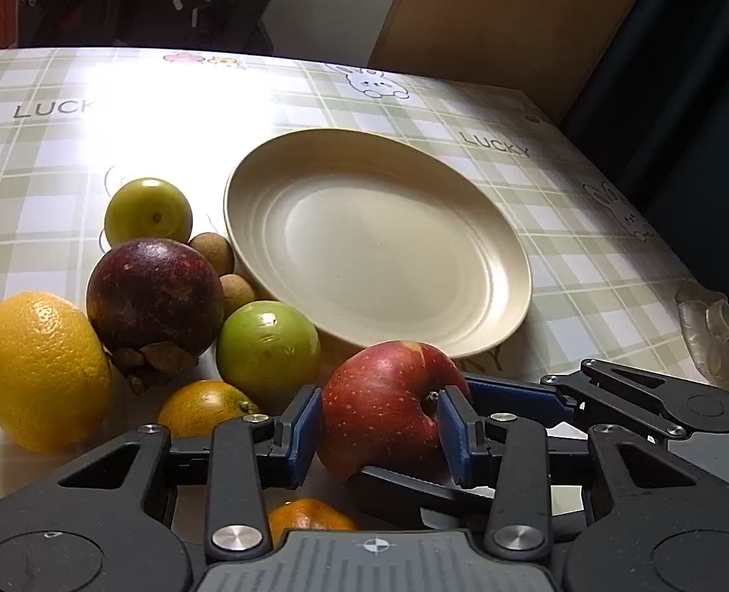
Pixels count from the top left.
Work out how far the yellow citrus at pixel (43, 371) is from the camera's viewpoint. Measure in millimetres. A rough figure will do. Just the number.

135

Work out how far the empty cream plate at pixel (515, 288) is from the camera's viewpoint. Measure in millimetres. A rough figure will do. Just the number.

296

Work out how far the red apple at pixel (381, 403) is from the camera's viewpoint. Measure in millimetres. A rough figure will do. Just the number.

153

Work out how far the dark purple fruit at pixel (154, 294) is from the camera's viewpoint. Measure in millimetres. A rough figure will do. Just the number.

165

Work out how far point (358, 274) is from the camera's viewpoint. Measure in millimetres. A rough figure will do. Just the number.

281

Work out how far point (658, 468) is from the camera's viewpoint. Measure in millimetres. A rough figure will do. Just the number.

76

What's nearer the camera in this picture, point (502, 253) or point (62, 404)?

point (62, 404)

What depth would a depth sensor at the camera report for point (78, 432), in millimetres? A rough figure will do. Just the number.

147

